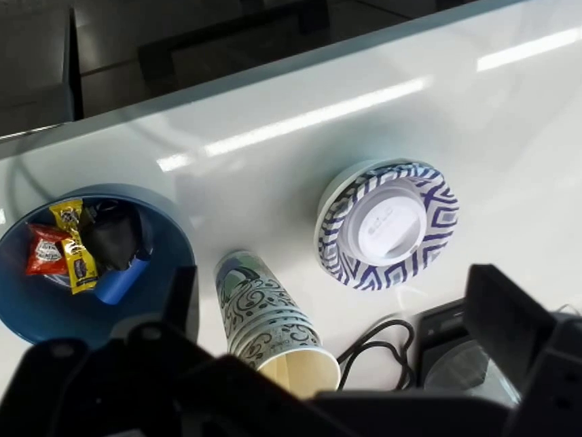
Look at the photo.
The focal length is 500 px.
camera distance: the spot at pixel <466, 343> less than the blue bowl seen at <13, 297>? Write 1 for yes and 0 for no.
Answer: 0
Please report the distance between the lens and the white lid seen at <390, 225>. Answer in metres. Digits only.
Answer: 0.517
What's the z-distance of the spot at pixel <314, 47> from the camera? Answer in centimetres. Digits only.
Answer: 53.2
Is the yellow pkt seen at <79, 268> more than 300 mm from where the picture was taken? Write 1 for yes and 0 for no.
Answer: 1
